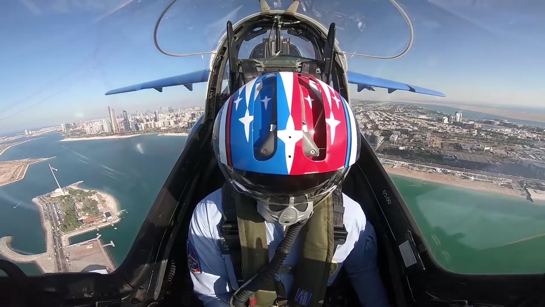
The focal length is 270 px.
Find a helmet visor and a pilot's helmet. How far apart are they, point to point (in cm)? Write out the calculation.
Helmet visor: pixel (285, 185), depth: about 53.9 cm
Pilot's helmet: pixel (285, 143), depth: about 52.6 cm
Offset across the image: about 8.2 cm
Depth offset = 53.9 - 52.6 = 1.3 cm
Distance = sqrt(offset across the image^2 + depth offset^2) = sqrt(8.2^2 + 1.3^2) = 8.3 cm
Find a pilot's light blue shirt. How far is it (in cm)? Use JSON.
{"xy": [222, 267], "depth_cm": 67.4}
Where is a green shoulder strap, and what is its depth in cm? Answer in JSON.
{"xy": [254, 248], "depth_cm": 62.9}
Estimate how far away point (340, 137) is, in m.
0.578
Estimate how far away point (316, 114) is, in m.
0.594
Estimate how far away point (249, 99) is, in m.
0.596
